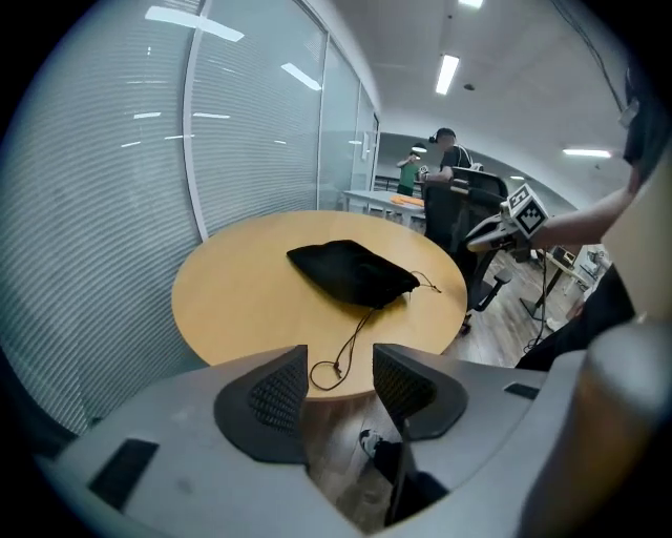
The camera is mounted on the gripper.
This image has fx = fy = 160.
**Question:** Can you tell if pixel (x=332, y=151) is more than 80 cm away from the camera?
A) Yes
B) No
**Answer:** A

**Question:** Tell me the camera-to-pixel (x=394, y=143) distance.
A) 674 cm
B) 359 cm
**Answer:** B

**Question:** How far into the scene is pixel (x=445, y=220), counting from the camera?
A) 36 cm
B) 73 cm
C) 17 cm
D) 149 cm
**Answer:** B

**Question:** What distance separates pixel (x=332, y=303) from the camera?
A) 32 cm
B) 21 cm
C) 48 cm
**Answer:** A

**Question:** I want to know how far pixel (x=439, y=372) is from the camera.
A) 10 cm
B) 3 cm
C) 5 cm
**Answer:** C

